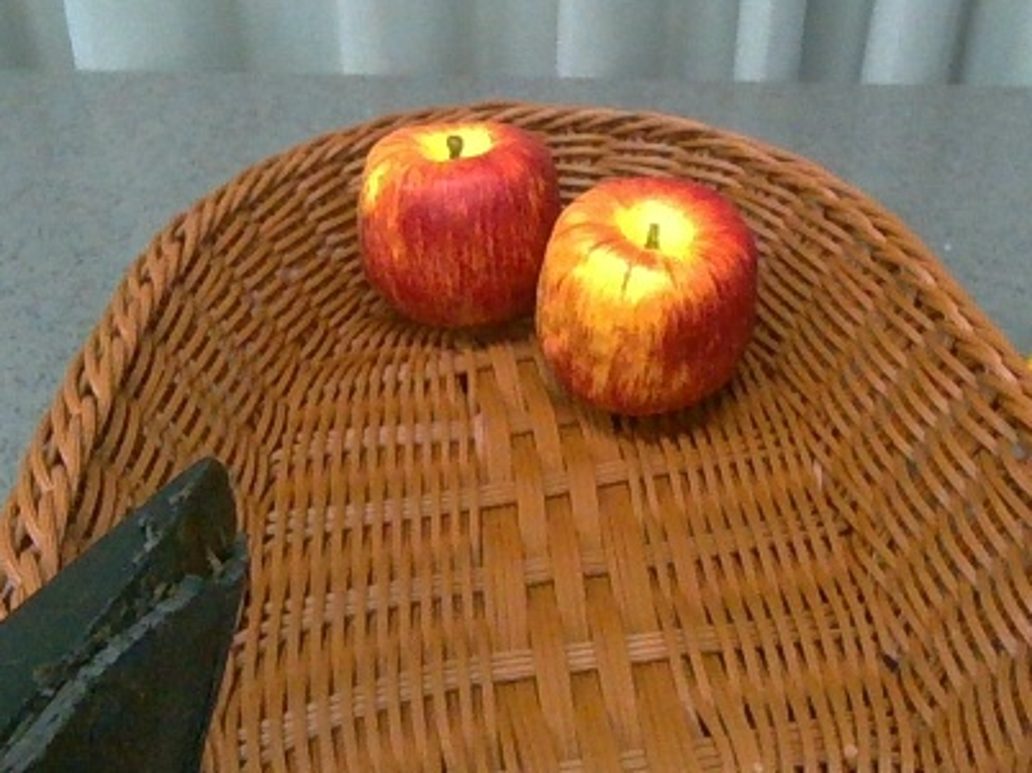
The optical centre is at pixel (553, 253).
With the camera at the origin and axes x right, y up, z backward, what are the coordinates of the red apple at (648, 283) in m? (0.026, -0.008, -0.287)
